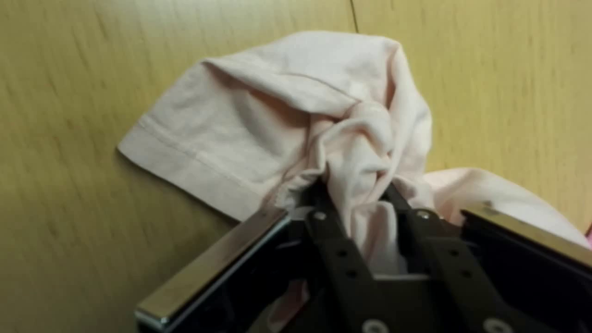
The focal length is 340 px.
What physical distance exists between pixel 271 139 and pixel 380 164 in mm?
50

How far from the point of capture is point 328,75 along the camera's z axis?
0.147 m

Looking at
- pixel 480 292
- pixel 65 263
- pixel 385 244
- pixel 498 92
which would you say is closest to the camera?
pixel 480 292

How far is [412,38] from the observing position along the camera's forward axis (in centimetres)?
17.2

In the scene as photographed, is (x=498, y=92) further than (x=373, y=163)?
Yes

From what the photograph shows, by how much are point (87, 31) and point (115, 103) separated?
29mm

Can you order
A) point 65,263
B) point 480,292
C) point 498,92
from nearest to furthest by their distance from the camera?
1. point 480,292
2. point 65,263
3. point 498,92

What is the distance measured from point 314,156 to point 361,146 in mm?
20

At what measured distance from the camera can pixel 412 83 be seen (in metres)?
0.153

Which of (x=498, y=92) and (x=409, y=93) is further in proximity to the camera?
(x=498, y=92)

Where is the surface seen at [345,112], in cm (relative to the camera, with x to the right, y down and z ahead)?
(2.1, -2.4, 14.8)

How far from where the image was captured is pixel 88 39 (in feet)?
0.440

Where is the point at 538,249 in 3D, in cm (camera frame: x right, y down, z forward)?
(7.3, 2.5, 10.3)

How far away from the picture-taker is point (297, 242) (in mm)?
117

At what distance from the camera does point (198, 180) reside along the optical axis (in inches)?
6.01

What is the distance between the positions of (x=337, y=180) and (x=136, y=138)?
0.087 metres

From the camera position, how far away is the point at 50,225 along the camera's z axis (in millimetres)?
144

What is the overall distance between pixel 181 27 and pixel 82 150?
66 millimetres

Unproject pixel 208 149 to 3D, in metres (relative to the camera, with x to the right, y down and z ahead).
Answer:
(-0.039, -0.008, 0.152)

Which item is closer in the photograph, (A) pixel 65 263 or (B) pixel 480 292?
(B) pixel 480 292

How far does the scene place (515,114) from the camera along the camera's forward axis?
7.92 inches

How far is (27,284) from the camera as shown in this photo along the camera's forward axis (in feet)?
0.479

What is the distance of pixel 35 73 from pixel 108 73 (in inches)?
1.01
